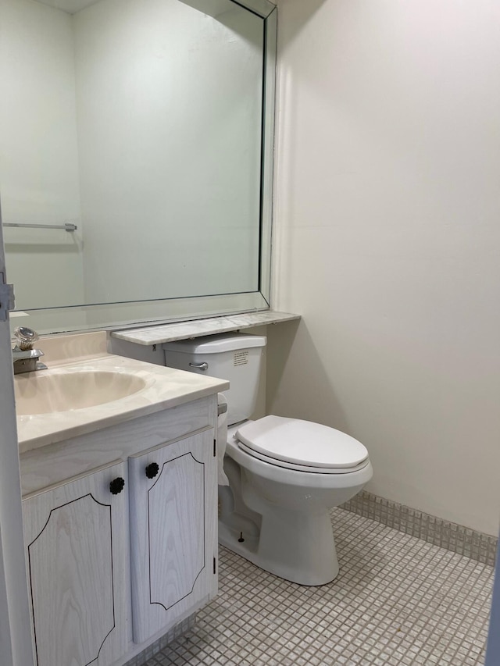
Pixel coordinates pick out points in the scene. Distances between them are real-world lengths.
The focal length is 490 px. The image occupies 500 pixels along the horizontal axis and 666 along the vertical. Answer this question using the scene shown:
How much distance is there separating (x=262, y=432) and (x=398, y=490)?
0.68 meters

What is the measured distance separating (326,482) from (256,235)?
1.18 meters

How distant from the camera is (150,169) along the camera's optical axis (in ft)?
6.84

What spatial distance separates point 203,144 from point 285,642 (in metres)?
1.86

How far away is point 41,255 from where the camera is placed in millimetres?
1880

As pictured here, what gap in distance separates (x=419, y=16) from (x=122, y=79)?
46.8 inches

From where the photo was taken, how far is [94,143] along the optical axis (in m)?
2.09

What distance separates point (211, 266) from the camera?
2.14 m

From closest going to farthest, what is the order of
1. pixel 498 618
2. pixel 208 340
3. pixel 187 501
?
pixel 498 618
pixel 187 501
pixel 208 340

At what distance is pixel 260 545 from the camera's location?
1.78 m

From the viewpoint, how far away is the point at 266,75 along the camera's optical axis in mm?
2129

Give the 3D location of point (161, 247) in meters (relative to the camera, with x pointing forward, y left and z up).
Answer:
(2.09, 0.38, 0.36)

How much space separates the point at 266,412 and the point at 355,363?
1.92 ft

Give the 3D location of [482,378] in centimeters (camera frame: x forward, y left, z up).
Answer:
(173, -82, -16)

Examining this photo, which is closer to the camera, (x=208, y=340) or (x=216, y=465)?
(x=216, y=465)

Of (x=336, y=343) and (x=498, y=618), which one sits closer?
(x=498, y=618)

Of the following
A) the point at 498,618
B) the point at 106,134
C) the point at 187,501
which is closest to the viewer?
the point at 498,618

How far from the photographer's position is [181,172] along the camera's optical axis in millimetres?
2080

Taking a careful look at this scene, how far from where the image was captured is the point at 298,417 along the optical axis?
227 centimetres

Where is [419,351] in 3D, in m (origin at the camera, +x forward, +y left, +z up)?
(1.86, -0.64, -0.07)

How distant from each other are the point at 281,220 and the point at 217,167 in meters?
0.36

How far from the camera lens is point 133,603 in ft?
3.82

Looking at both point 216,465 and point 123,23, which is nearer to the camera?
point 216,465
